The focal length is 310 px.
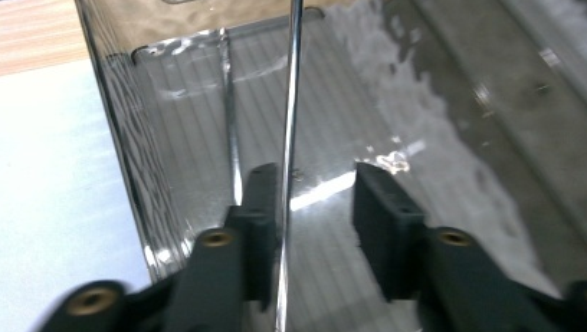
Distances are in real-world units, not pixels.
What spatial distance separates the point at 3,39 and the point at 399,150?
0.924 feet

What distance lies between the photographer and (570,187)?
0.21 m

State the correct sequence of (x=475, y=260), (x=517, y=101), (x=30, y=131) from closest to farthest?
(x=475, y=260)
(x=30, y=131)
(x=517, y=101)

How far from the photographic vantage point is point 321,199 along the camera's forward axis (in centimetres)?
19.0

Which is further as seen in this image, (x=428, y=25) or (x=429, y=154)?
(x=428, y=25)

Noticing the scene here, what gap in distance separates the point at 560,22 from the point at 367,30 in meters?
0.18

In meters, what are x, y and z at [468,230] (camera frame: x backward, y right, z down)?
(-0.194, 0.109, 0.040)

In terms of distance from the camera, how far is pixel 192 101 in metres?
0.21

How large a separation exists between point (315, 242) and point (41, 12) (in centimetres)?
25.7

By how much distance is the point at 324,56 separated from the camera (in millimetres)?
229

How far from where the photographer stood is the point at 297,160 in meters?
0.20

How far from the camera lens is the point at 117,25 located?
20.1 cm

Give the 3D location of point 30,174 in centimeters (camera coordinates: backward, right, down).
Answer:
(-18.0, -15.4, 0.5)

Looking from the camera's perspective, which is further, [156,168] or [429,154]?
[429,154]

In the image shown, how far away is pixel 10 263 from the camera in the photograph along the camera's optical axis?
0.16 meters

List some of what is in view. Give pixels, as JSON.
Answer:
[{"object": "thin silver metal rod", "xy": [292, 102]}]

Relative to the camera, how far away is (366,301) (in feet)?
0.56

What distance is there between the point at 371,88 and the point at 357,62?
2.4 cm
